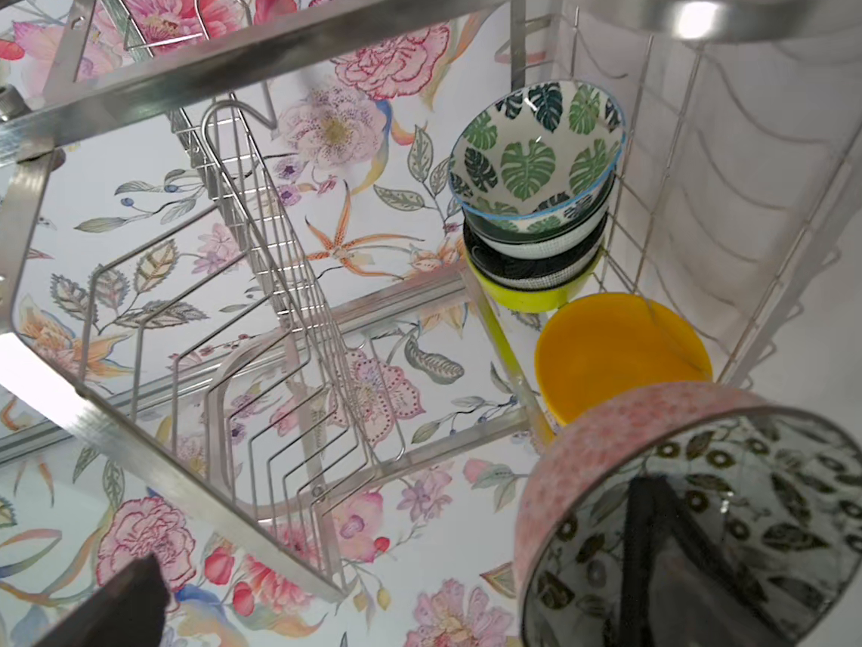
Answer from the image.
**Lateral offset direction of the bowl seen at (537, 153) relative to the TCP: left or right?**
Right.

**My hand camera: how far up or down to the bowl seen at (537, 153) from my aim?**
Up by 0.003 meters.

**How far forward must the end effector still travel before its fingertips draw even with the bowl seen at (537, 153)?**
0.345 meters.

